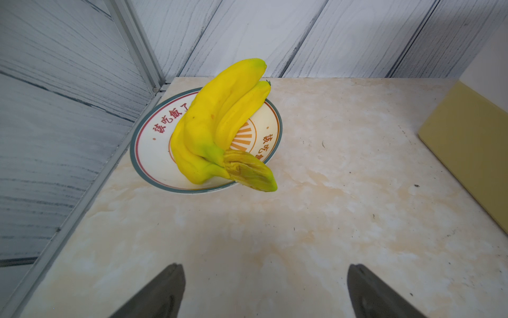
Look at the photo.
Q: To center the banana @ [249, 103] on the gripper's axis, what sideways and vertical motion is required in meters? Use signs: + is right and down.
A: [-0.014, -0.052]
Q: how far till the fingertips are even with the banana @ [249, 103]
Report lengths in meters.
A: 0.194
Q: I want to know the distance between the gripper fingertips and the plate @ [258, 136]. Report lengths in meters.
A: 0.180
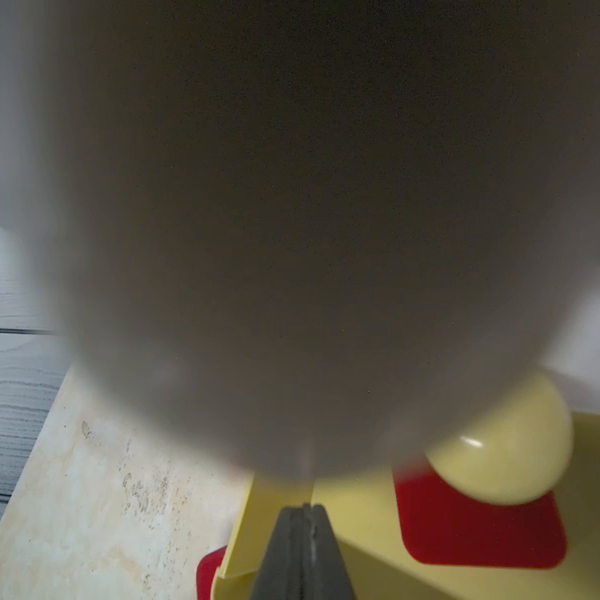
Q: To center the pale yellow round knob @ [502, 463] on the gripper's axis, what sideways and vertical motion is required in meters? Use signs: + is right and down.
A: [0.040, -0.033]
